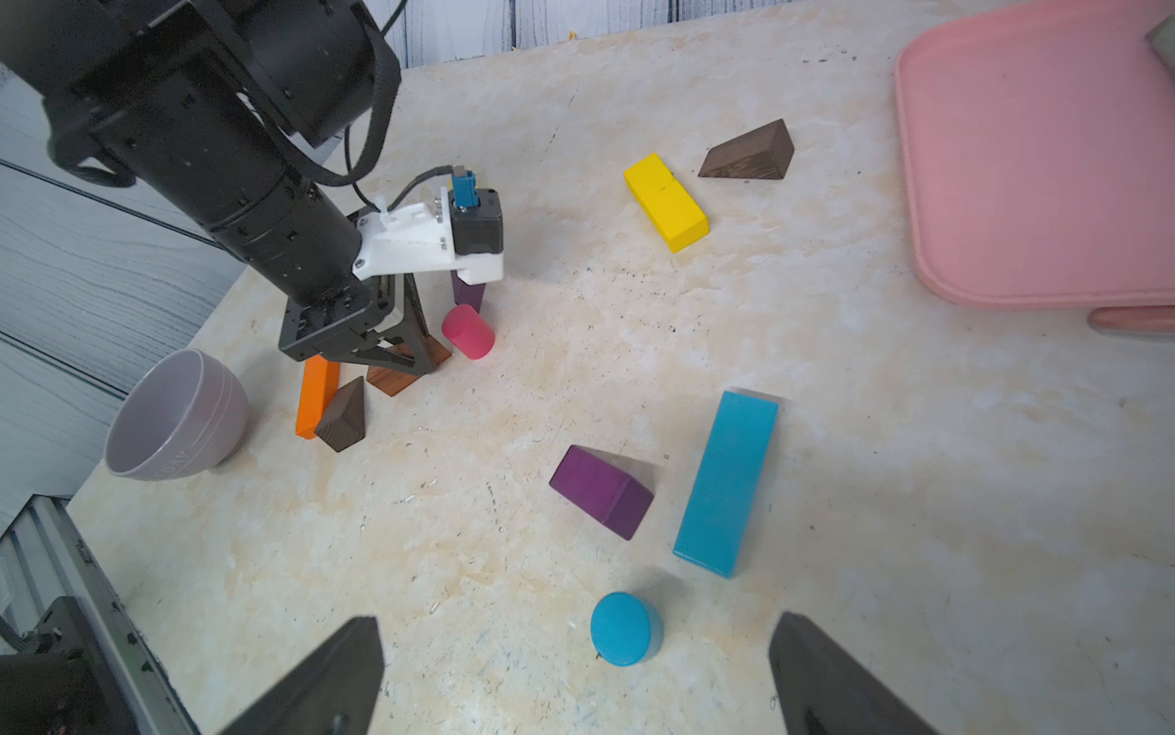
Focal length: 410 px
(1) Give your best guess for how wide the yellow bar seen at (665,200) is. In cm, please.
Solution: About 3.3 cm
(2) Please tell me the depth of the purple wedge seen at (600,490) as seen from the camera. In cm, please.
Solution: About 23.2 cm
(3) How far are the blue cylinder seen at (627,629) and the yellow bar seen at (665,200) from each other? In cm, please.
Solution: About 26.6 cm
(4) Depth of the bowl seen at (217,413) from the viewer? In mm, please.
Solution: About 354 mm
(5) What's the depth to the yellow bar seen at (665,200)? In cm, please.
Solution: About 30.7 cm
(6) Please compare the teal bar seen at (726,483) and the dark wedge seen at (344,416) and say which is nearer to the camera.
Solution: The teal bar
